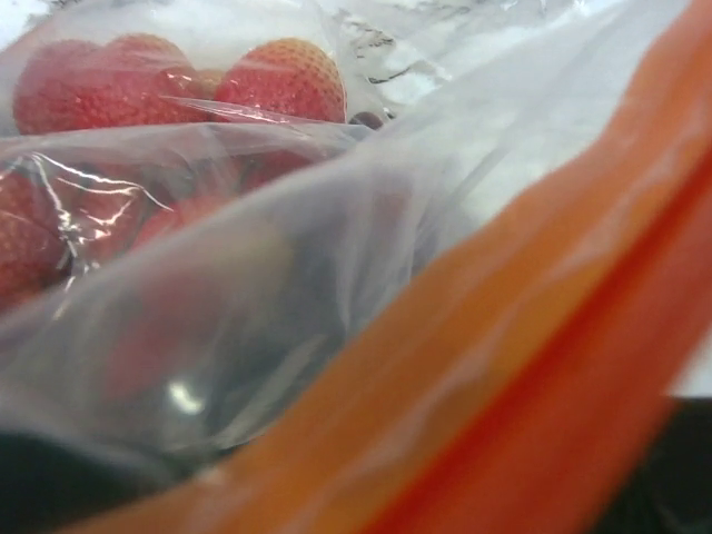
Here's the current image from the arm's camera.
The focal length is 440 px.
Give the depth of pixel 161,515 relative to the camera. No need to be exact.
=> 6cm
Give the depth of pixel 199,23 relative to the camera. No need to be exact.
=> 18cm
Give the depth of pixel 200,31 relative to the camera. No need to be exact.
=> 18cm
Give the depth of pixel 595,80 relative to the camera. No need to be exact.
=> 15cm
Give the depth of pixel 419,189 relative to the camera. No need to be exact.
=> 16cm
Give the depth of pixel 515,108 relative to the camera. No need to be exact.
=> 16cm
